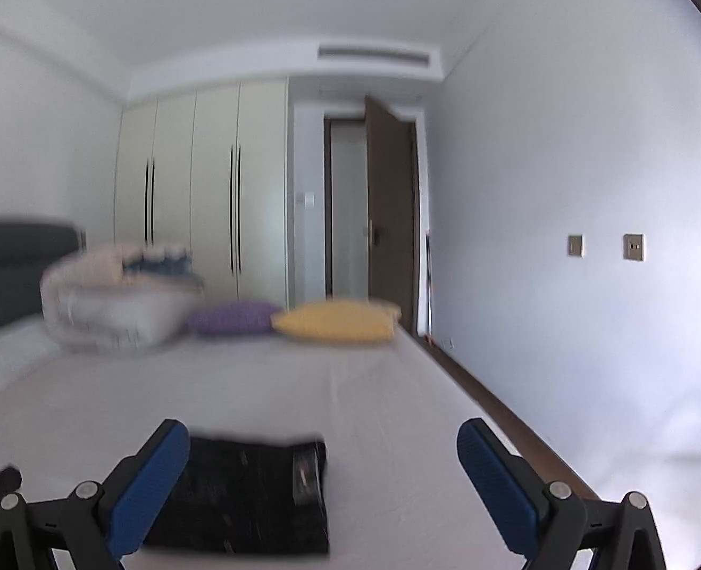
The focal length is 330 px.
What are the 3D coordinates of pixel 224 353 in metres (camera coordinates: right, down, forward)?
(-0.463, 0.244, 1.136)

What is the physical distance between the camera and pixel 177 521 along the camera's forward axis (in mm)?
295

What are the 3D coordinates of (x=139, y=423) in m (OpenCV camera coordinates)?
(-0.476, 0.303, 0.591)

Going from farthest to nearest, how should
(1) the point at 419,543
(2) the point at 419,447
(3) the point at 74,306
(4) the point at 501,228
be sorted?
1. (4) the point at 501,228
2. (3) the point at 74,306
3. (2) the point at 419,447
4. (1) the point at 419,543

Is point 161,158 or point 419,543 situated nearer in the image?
point 419,543

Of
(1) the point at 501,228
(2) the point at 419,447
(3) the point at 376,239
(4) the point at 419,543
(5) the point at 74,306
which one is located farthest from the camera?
(3) the point at 376,239

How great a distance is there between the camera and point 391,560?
0.286 m

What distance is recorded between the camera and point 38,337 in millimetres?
1006

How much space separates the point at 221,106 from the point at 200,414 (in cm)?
301.8

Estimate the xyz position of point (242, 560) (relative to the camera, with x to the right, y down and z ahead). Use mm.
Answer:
(-123, 323, 276)

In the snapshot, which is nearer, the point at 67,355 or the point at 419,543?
the point at 419,543

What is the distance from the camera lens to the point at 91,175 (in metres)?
2.220

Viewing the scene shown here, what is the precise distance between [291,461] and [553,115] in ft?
7.317

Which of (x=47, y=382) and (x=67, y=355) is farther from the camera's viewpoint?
(x=67, y=355)

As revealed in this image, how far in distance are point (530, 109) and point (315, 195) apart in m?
2.325

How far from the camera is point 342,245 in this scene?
363.1cm

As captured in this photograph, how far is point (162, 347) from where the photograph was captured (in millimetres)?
1188

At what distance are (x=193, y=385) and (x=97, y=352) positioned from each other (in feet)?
2.110

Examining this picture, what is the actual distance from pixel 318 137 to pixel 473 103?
1726 millimetres

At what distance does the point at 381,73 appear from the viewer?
2.845m

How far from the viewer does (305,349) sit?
121.3cm

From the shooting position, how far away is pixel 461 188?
9.217 feet

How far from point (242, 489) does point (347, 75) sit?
346.1cm
